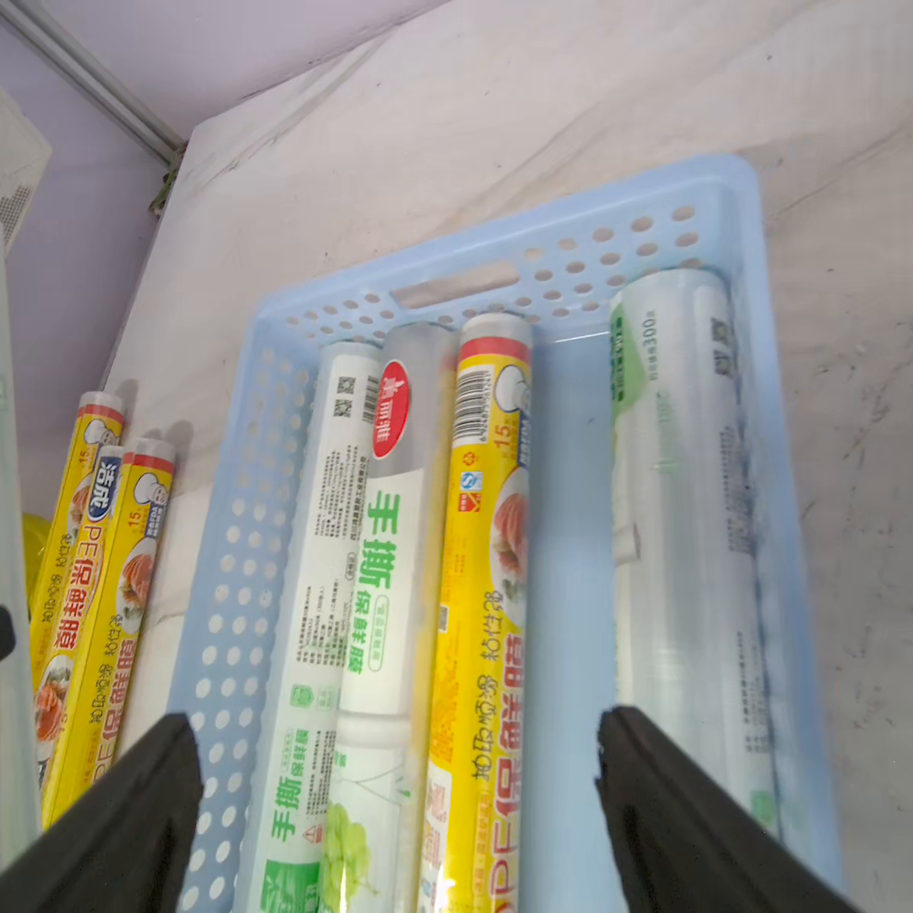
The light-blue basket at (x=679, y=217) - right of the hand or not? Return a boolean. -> true
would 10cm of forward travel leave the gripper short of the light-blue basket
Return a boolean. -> true
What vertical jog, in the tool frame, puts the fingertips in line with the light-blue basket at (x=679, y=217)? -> 7.3cm up
